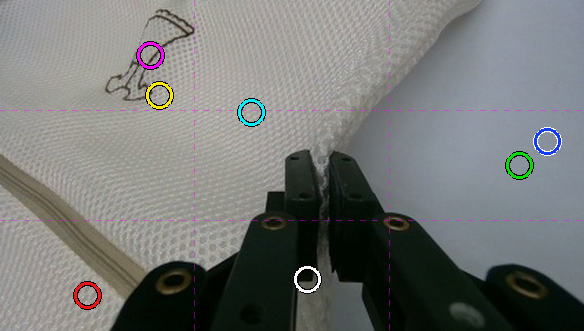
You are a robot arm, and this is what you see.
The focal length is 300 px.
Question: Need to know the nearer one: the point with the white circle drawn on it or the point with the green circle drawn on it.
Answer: the point with the white circle drawn on it

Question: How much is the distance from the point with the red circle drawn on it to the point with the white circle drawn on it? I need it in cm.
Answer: roughly 8.9 centimeters

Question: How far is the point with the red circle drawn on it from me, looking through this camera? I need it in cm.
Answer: roughly 11.2 centimeters

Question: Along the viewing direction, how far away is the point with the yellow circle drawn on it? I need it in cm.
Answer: roughly 19.7 centimeters

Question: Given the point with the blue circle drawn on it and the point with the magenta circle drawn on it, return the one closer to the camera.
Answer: the point with the blue circle drawn on it

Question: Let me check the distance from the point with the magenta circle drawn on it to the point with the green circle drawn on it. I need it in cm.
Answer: roughly 22.8 centimeters

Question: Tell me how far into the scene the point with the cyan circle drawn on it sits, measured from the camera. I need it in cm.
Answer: roughly 17.1 centimeters

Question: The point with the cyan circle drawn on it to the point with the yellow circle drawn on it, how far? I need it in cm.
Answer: roughly 7.2 centimeters

